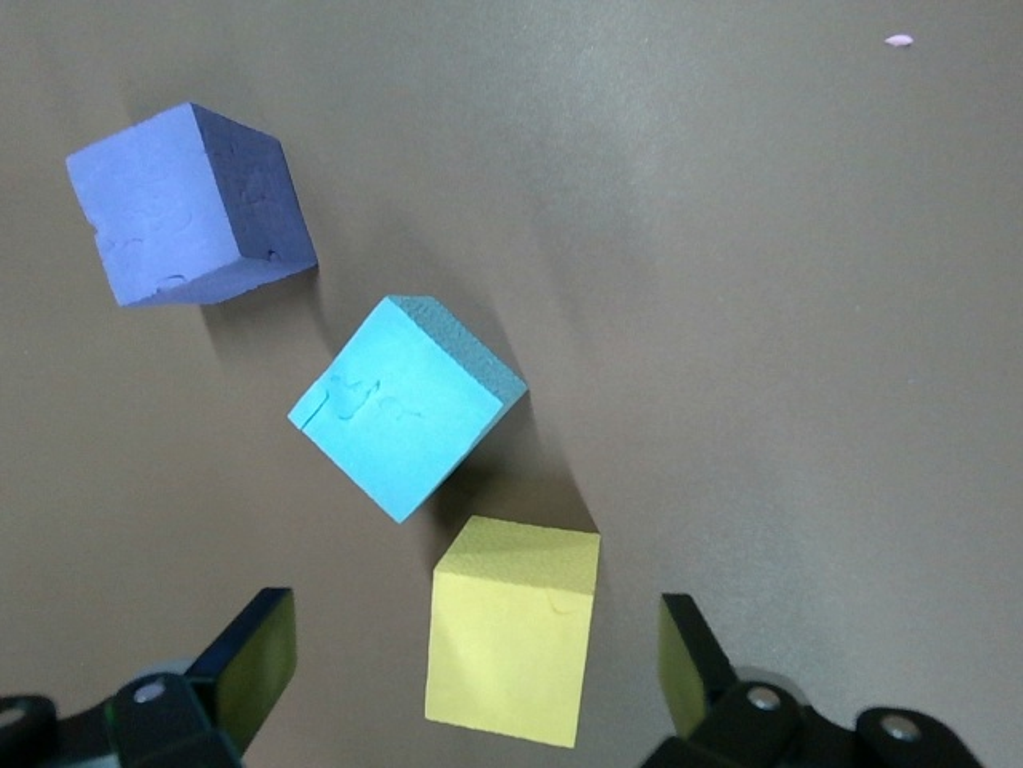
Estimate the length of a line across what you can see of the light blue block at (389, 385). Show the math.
Physical span ~ 5.9 cm
Endpoints: (347, 346), (465, 456)
Apparent span = sqrt((465 - 347)**2 + (456 - 346)**2) = 161 px
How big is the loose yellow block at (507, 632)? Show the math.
Physical span ~ 8.3 cm
Endpoints: (494, 733), (522, 524)
Apparent span = sqrt((522 - 494)**2 + (733 - 524)**2) = 211 px
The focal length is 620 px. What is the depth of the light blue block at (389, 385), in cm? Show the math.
Depth = focal length * physical span / apparent span = 620 * 5.9 / 161 = 22.7 cm
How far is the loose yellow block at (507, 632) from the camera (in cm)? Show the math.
Depth = focal length * physical span / apparent span = 620 * 8.3 / 211 = 24.4 cm
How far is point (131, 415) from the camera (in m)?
0.313
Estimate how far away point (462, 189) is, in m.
0.267
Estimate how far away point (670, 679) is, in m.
0.137
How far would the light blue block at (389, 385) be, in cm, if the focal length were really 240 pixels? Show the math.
Depth = focal length * physical span / apparent span = 240 * 5.9 / 161 = 8.8 cm
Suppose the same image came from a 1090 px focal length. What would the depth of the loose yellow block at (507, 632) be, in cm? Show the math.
Depth = focal length * physical span / apparent span = 1090 * 8.3 / 211 = 42.9 cm
